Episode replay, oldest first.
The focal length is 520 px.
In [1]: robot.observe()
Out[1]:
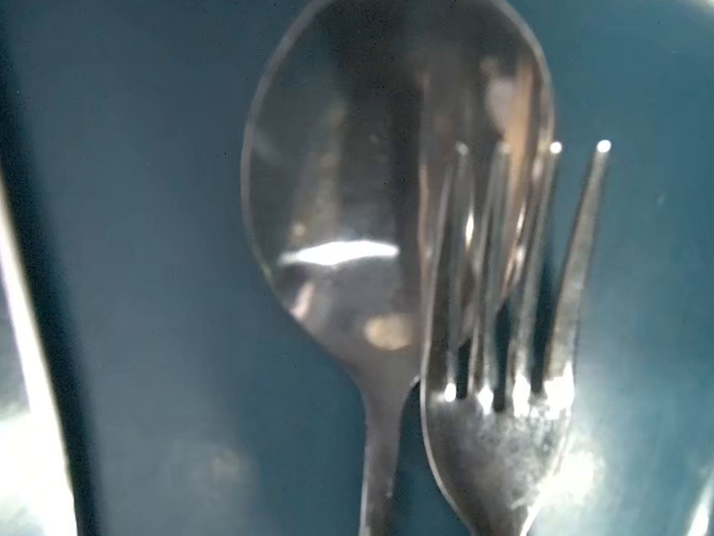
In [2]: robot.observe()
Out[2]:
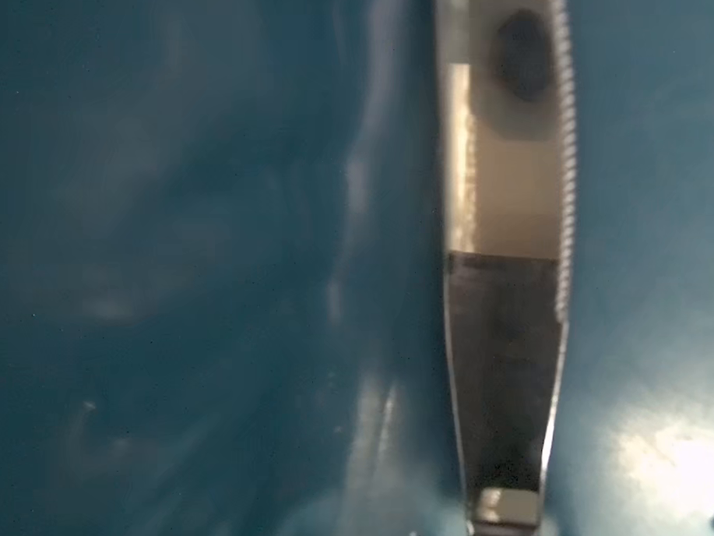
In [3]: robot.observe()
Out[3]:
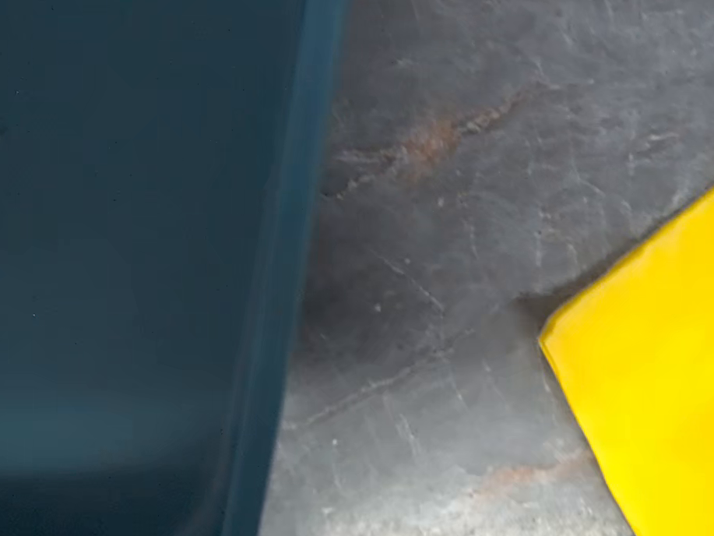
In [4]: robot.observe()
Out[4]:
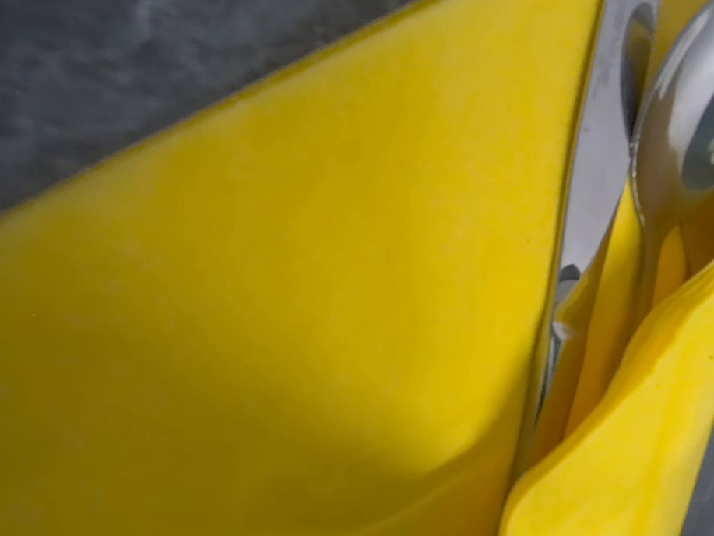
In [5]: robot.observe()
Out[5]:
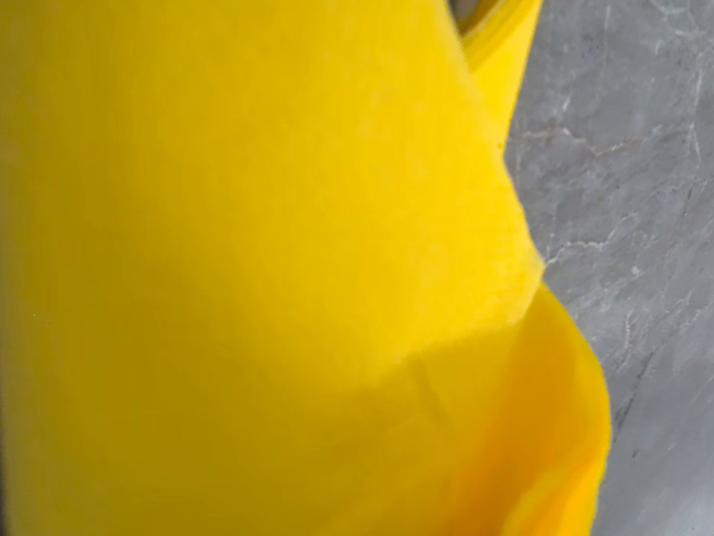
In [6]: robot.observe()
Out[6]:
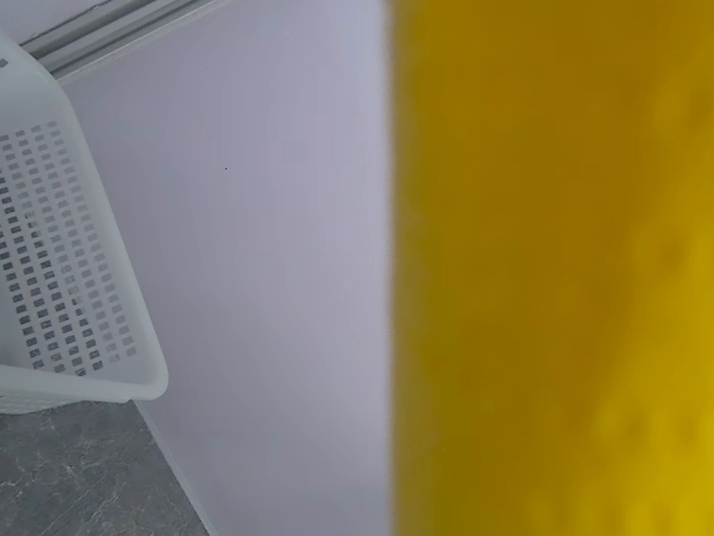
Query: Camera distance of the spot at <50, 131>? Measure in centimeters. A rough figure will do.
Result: ~62 cm
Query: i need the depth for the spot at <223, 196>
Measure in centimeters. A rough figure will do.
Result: ~72 cm
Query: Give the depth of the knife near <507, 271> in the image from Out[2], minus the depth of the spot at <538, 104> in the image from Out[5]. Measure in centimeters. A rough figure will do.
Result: -3 cm
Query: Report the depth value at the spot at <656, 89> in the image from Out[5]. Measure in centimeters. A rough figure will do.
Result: ~12 cm
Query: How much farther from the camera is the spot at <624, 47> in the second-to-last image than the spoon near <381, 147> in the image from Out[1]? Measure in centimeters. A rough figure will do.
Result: 4 cm
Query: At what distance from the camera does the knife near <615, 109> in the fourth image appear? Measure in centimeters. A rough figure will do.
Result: ~9 cm
